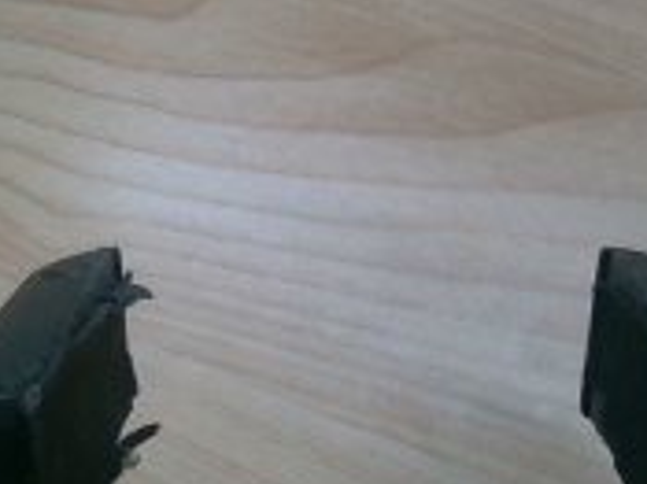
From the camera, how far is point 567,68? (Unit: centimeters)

It's 16.8cm away.

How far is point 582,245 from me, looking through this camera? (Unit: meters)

Looks like 0.154m.

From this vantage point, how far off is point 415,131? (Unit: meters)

Looks like 0.169m.

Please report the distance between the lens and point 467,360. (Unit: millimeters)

Close to 149mm.

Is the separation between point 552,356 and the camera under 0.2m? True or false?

True.

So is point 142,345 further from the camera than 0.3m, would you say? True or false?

False.

